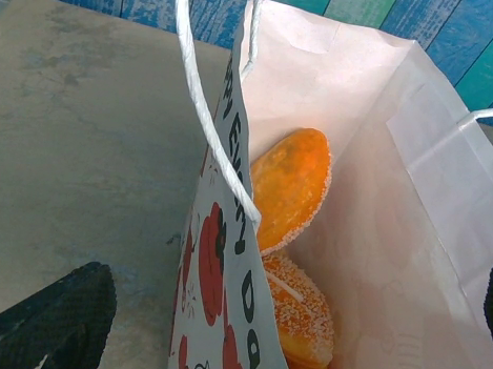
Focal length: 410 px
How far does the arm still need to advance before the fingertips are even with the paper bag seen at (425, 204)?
12.4 cm
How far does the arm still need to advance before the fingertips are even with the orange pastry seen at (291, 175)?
17.4 cm
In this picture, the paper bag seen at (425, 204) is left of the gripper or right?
right
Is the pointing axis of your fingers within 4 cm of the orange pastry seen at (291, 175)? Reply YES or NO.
NO
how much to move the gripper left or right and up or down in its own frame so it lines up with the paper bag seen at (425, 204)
right 7.3 cm, down 6.8 cm
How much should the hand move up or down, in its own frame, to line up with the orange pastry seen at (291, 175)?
down 8.0 cm
